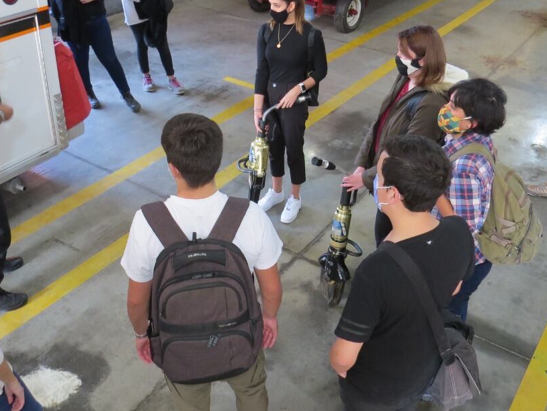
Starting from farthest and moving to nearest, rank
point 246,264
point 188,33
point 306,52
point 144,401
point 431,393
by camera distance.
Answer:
1. point 188,33
2. point 306,52
3. point 144,401
4. point 431,393
5. point 246,264

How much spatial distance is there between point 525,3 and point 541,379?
29.8 feet

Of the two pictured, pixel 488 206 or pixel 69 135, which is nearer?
pixel 488 206

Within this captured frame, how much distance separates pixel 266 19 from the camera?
30.4 ft

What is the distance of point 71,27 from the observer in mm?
5536

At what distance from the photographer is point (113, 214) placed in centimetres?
472

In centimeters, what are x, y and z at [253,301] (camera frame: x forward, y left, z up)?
(206, 7, -35)

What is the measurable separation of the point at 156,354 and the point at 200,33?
7227mm

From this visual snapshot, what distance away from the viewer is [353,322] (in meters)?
1.94

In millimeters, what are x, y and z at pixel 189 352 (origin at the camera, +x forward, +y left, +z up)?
(2044, 305, -530)

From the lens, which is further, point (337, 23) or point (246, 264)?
point (337, 23)

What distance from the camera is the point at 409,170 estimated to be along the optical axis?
74.7 inches

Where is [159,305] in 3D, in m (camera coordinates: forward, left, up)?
(1.96, 0.40, -0.35)

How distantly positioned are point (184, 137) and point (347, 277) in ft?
7.24

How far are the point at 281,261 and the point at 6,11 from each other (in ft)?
8.62

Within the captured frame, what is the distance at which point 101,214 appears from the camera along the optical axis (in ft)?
15.5

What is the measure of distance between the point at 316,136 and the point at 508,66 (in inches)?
141

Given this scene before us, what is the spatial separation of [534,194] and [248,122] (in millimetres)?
2929

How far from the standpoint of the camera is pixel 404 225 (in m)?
1.97

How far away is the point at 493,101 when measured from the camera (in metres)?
2.60

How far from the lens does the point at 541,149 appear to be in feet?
19.8

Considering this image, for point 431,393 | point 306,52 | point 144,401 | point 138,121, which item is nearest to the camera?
point 431,393

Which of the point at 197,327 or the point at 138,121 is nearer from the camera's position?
the point at 197,327
